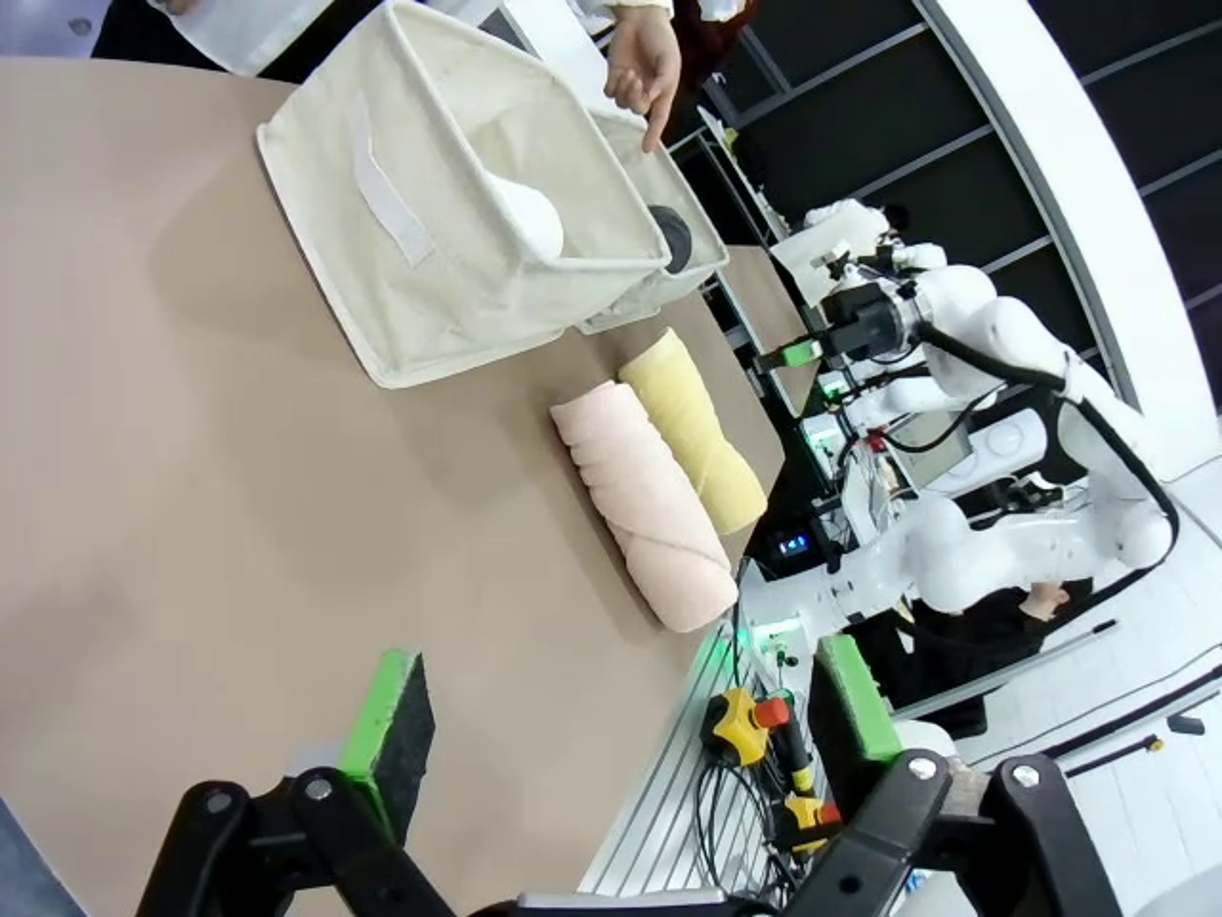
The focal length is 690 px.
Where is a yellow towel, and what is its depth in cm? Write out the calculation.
Position in the image: (663, 377)
Edge pixels: (646, 352), (752, 520)
Size in pixels = sqrt((752 - 646)**2 + (520 - 352)**2) = 199 px
Real size ~ 20.9 cm
Depth = focal length * real size / size in pixels = 690 * 20.9 / 199 = 72.5 cm
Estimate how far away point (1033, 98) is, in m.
3.20
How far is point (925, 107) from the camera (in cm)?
360.4
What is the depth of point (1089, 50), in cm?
291.8
